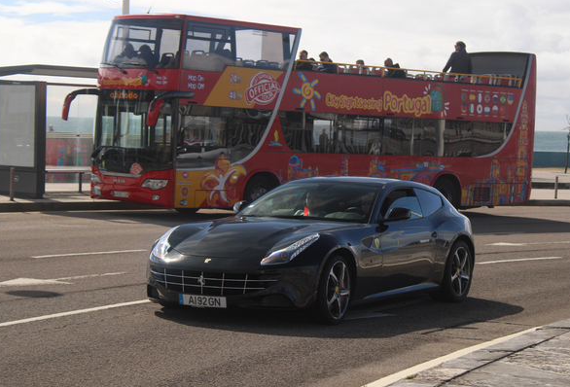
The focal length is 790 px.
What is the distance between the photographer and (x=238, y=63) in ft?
61.3

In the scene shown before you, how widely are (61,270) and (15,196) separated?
12.0m

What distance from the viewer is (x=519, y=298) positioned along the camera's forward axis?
31.3 ft

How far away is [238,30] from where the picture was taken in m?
18.5

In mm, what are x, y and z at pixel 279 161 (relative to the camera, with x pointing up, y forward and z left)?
(775, 19421, 131)

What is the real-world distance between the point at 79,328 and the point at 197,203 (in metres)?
11.5

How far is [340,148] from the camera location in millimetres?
20386

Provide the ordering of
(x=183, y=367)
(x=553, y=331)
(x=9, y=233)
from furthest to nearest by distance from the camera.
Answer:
(x=9, y=233) > (x=553, y=331) > (x=183, y=367)

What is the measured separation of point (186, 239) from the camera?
7.33 m

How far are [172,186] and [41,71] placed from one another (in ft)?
18.8

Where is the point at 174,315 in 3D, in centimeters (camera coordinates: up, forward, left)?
(-114, 738, 103)

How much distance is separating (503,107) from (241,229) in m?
17.3

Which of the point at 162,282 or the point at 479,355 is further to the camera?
the point at 162,282

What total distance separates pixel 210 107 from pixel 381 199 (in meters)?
10.8

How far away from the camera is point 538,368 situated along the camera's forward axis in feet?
17.8

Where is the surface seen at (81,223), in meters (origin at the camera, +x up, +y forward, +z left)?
(-0.63, 16.84, 4.33)

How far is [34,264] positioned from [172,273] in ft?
13.9

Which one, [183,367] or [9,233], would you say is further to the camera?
[9,233]

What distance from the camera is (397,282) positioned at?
806 cm

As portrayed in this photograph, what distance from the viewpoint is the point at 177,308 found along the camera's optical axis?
766 centimetres

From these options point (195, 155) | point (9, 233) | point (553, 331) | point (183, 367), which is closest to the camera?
point (183, 367)

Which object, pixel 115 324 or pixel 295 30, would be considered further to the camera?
pixel 295 30

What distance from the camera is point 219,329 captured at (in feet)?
22.5
